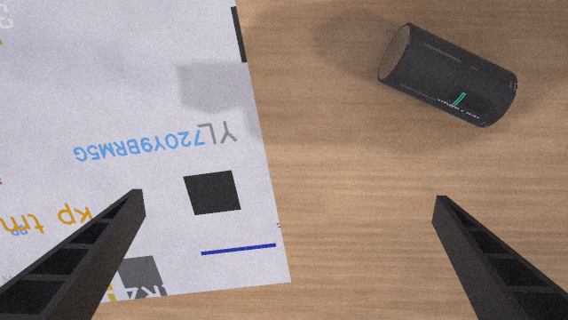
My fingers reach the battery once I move 2.4 in to the right, 1.1 in up and 2.1 in forward.
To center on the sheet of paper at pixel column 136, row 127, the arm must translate left.
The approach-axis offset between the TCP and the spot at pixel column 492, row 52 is 3.1 in.
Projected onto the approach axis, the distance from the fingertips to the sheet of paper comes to 3.1 in.
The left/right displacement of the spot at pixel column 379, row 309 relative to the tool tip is 2.2 in to the right.
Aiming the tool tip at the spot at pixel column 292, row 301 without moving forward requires 0.1 in to the right and 4.6 in down.
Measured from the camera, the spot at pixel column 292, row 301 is 10.1 in away.
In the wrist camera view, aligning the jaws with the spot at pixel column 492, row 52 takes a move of 3.5 in to the right and 1.3 in up.
